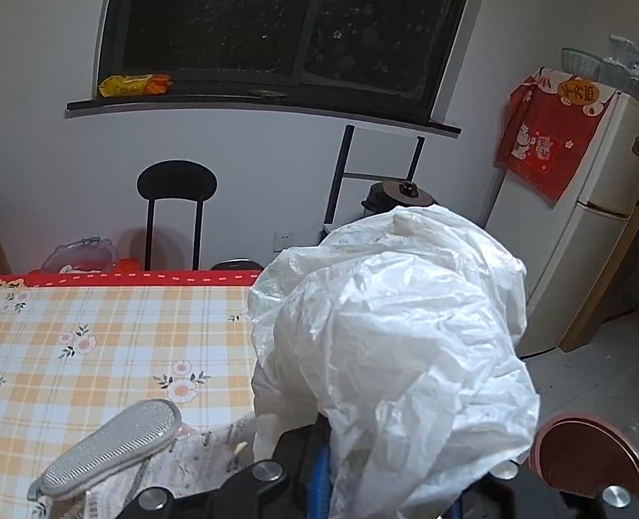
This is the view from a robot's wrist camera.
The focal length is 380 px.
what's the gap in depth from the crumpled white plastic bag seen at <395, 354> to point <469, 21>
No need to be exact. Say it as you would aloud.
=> One hundred twenty-five centimetres.
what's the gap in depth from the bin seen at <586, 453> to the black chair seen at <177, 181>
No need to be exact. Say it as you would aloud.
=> Fifty-five centimetres.
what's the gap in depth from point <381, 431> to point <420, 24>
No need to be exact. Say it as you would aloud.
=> One hundred thirty-three centimetres.
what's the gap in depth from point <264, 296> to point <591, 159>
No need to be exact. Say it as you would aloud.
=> One hundred three centimetres.
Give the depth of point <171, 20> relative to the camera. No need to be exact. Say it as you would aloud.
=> One hundred eight centimetres.
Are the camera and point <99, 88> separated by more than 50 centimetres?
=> Yes.
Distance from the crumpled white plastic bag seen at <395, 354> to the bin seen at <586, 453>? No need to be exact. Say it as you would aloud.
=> Sixty-eight centimetres.
